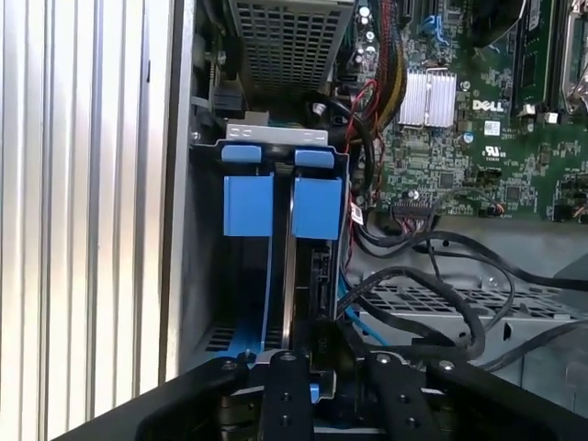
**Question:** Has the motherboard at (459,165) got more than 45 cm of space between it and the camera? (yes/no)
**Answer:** No

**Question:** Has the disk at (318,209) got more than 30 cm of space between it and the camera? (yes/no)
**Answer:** No

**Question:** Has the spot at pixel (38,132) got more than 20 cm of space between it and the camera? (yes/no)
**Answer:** Yes

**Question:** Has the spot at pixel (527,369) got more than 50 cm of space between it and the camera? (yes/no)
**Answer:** No

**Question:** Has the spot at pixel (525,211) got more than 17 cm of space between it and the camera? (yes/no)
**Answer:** Yes

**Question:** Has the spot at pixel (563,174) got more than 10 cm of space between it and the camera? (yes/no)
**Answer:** Yes

